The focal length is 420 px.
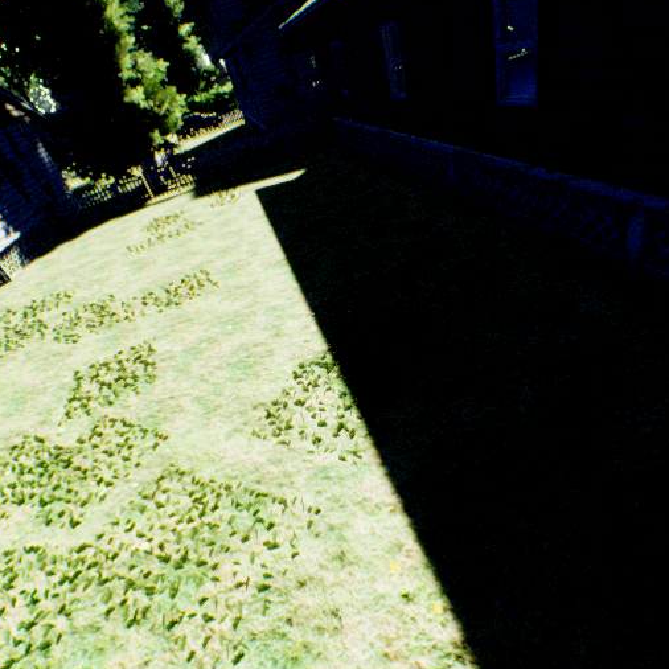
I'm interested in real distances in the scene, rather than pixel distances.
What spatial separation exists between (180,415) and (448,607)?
421 centimetres

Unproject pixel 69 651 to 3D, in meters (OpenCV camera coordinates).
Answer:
(-2.33, 2.78, 3.60)

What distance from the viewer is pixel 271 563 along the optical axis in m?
3.79

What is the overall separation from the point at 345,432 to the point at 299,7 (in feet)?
67.8

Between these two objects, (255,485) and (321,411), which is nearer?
(255,485)

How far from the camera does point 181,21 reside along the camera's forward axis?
7310 centimetres

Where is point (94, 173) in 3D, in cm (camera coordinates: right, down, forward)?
(-1303, -866, 2281)

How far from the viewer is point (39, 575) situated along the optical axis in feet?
14.2

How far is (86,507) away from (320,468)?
284 centimetres

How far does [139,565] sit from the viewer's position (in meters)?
4.12

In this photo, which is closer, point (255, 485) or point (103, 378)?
point (255, 485)

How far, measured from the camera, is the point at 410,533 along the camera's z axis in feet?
12.1

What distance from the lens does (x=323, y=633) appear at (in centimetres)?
322

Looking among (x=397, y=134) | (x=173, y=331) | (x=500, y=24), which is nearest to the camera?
(x=500, y=24)

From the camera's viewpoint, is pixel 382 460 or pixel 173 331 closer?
pixel 382 460

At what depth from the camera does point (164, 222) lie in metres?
15.3

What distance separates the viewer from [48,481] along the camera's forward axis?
17.7ft

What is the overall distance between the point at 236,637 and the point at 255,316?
5234mm

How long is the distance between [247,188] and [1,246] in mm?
8798

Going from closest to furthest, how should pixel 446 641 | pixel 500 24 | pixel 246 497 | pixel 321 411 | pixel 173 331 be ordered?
pixel 446 641 < pixel 246 497 < pixel 321 411 < pixel 500 24 < pixel 173 331

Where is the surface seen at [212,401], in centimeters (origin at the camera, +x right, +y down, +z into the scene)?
(-176, 96, 600)

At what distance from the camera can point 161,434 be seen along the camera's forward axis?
18.4ft

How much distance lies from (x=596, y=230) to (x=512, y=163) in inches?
77.7
